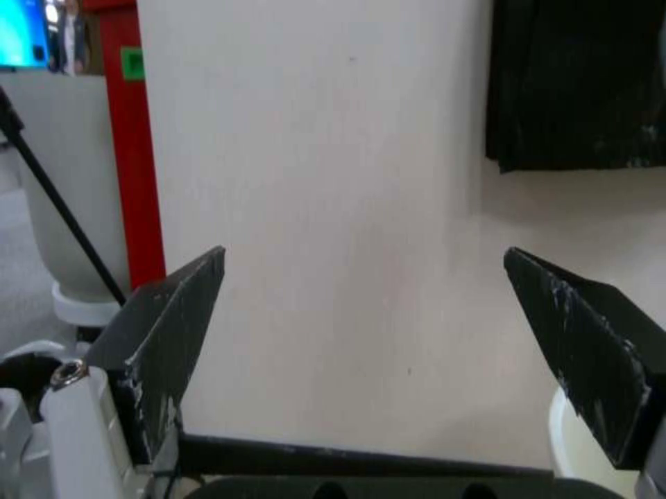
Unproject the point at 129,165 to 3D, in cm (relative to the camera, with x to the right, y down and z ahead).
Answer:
(-37.3, -11.6, 61.3)

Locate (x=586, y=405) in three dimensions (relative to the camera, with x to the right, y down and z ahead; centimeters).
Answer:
(6.4, 2.9, 8.5)

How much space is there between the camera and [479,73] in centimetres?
39.4

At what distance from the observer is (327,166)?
439 millimetres

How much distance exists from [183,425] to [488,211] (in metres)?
0.54

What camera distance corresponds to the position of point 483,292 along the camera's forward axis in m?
0.46

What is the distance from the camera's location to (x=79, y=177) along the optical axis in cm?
69.8

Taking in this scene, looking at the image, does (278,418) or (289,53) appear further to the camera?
(278,418)

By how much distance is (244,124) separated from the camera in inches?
17.25

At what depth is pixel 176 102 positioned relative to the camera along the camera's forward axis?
443 mm

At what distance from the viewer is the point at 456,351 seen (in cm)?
48.1

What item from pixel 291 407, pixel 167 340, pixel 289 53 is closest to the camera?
pixel 167 340

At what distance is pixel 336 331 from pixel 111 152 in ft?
1.83

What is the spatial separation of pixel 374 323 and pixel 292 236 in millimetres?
149

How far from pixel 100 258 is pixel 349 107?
0.64m

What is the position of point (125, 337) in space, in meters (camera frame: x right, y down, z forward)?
(-0.050, 0.016, 0.080)

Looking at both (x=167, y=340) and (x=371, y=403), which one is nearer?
(x=167, y=340)

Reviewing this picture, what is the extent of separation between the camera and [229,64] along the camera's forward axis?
423 mm

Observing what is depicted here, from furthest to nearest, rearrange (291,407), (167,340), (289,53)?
1. (291,407)
2. (289,53)
3. (167,340)

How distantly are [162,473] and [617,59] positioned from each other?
0.73 meters

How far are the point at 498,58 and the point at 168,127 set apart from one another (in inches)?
16.11

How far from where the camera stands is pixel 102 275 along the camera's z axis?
0.74 m

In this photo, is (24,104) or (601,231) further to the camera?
(24,104)
